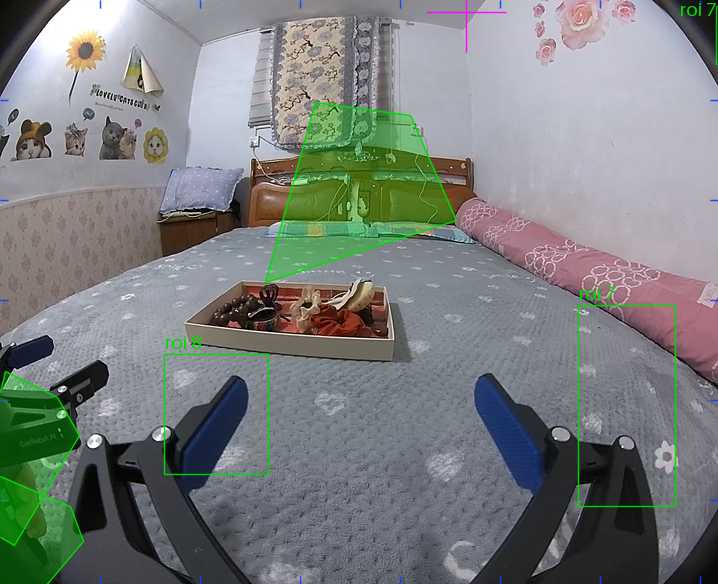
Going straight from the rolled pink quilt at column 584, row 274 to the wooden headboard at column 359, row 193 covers 1.64m.
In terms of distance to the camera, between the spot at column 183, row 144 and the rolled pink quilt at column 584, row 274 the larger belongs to the spot at column 183, row 144.
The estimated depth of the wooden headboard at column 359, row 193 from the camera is 1.96m.
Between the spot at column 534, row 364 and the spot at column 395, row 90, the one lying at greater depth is the spot at column 395, row 90.
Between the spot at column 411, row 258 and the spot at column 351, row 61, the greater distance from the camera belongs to the spot at column 351, row 61.
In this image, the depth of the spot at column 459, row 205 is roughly 1.90m.
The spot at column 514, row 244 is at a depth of 1.09m.
